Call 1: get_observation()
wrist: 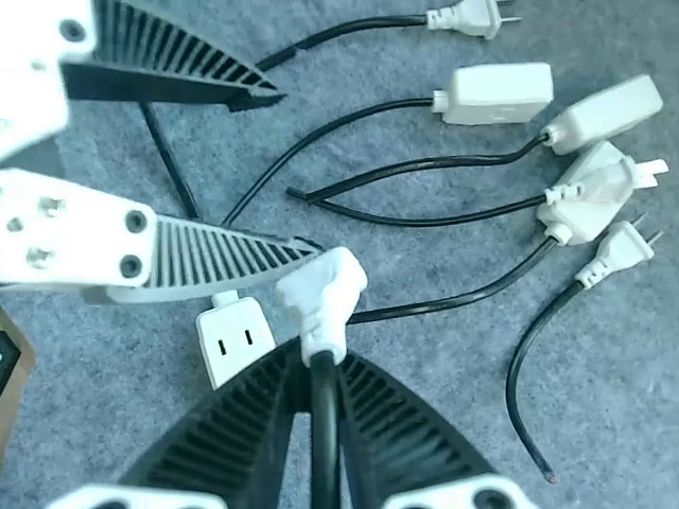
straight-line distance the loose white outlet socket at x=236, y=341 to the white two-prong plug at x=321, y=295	4 in
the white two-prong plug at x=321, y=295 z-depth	5 in
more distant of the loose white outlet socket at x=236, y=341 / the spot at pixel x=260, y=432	the loose white outlet socket at x=236, y=341
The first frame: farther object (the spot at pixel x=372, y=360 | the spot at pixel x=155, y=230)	the spot at pixel x=372, y=360
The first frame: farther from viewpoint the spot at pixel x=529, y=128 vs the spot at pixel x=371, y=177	the spot at pixel x=529, y=128
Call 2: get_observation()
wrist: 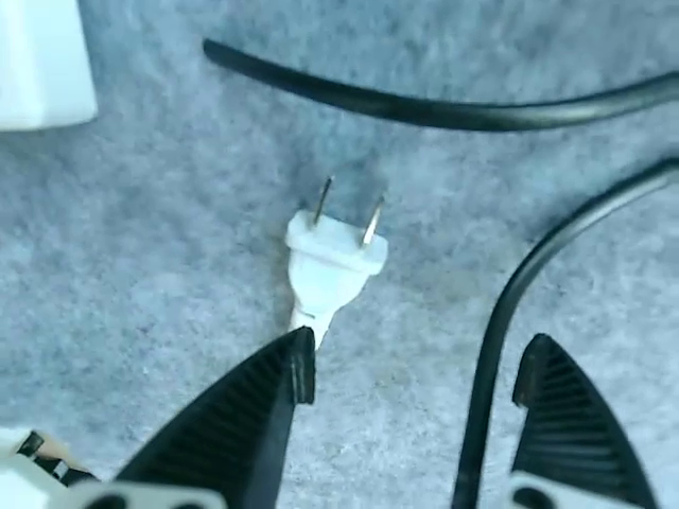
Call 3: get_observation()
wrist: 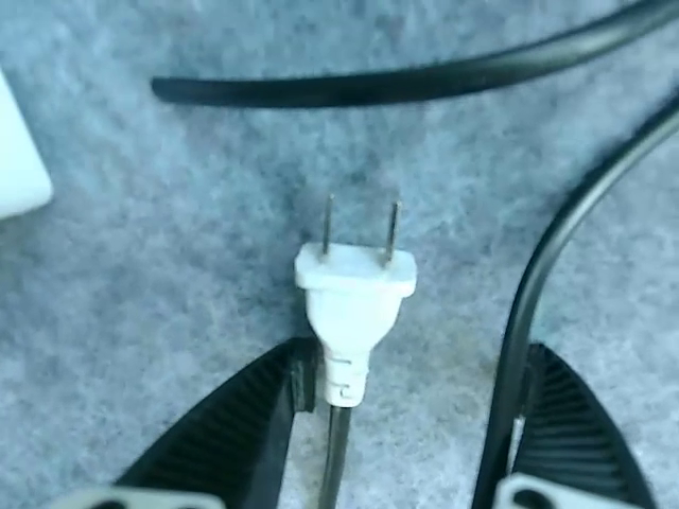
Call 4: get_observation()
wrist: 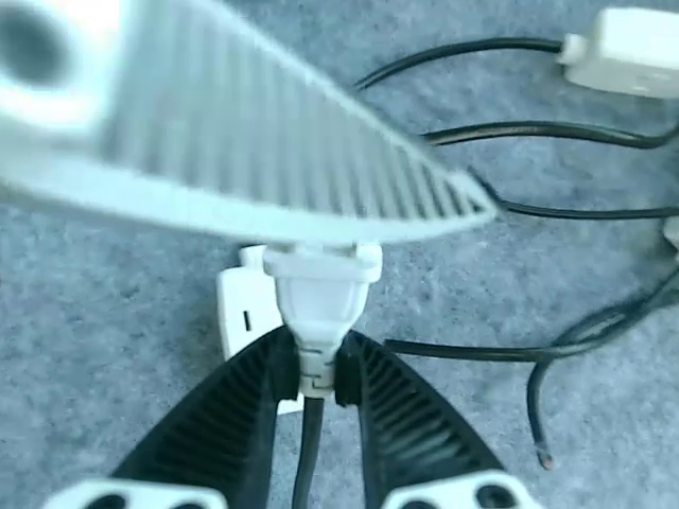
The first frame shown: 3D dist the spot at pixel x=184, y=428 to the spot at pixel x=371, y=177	6 in
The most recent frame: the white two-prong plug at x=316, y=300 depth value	4 in
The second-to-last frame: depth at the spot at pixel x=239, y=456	3 in
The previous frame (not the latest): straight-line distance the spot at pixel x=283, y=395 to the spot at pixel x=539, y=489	2 in
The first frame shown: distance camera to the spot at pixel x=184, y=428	4 in
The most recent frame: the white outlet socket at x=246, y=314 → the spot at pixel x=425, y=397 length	3 in
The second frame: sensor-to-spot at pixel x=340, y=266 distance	5 in
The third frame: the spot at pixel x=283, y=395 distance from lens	4 in
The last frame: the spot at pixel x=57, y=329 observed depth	6 in
